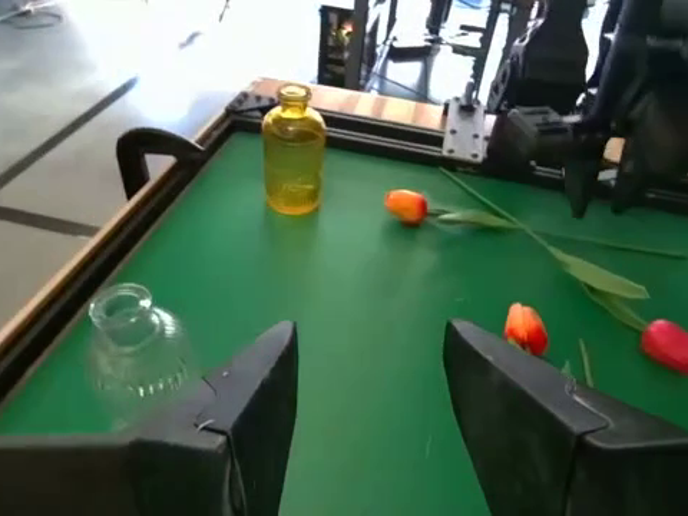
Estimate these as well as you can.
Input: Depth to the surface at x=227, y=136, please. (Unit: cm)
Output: 60.6 centimeters
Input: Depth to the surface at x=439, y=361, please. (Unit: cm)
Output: 38.2 centimeters
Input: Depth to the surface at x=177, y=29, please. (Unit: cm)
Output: 320.7 centimeters
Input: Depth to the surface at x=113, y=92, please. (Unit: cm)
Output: 247.9 centimeters
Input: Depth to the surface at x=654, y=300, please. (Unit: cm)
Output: 45.9 centimeters
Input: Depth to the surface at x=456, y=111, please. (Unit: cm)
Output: 68.1 centimeters
